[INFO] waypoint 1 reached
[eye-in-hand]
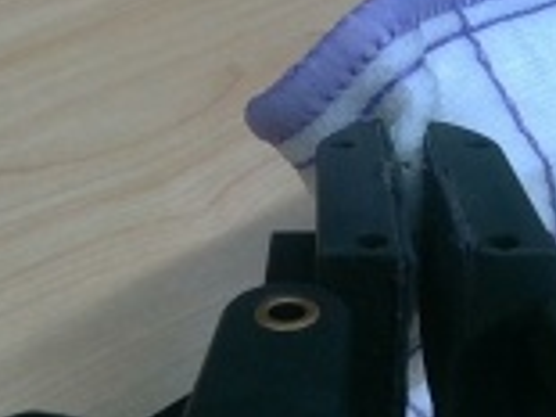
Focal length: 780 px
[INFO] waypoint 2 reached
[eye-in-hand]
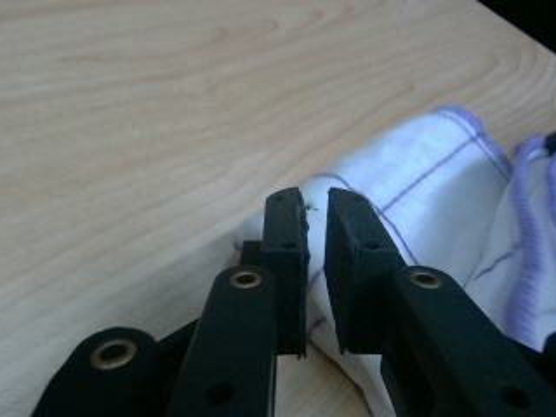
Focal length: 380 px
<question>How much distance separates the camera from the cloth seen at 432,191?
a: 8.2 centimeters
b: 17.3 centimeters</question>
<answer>b</answer>
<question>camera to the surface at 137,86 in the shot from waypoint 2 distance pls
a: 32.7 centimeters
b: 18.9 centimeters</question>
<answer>b</answer>
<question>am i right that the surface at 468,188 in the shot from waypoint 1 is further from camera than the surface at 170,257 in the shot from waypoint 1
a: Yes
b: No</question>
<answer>b</answer>
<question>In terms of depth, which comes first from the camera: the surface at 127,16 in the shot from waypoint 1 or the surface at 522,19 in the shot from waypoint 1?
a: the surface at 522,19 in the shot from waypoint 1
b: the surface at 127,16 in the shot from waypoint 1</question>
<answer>a</answer>
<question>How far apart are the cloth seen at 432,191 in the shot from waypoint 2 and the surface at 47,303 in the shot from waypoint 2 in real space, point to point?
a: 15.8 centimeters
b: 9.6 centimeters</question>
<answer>a</answer>
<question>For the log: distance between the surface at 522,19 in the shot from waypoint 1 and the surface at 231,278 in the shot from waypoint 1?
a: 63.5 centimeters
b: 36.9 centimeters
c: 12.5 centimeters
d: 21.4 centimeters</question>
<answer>c</answer>
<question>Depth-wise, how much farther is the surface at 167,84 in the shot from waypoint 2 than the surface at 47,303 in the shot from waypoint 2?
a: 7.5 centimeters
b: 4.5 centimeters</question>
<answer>a</answer>
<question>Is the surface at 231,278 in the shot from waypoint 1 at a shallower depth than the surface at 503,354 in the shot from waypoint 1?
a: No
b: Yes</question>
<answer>a</answer>
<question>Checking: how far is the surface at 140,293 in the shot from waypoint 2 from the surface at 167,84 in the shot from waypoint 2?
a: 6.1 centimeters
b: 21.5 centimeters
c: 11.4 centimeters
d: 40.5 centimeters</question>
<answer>c</answer>
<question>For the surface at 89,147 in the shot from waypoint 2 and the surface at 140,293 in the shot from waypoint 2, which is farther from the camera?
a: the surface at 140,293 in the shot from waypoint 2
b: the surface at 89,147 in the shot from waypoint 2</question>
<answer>b</answer>
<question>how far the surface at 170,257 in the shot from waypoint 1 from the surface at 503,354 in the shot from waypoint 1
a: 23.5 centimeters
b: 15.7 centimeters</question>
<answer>b</answer>
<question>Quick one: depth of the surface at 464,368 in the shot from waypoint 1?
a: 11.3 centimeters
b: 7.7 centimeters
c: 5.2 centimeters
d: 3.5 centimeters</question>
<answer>b</answer>
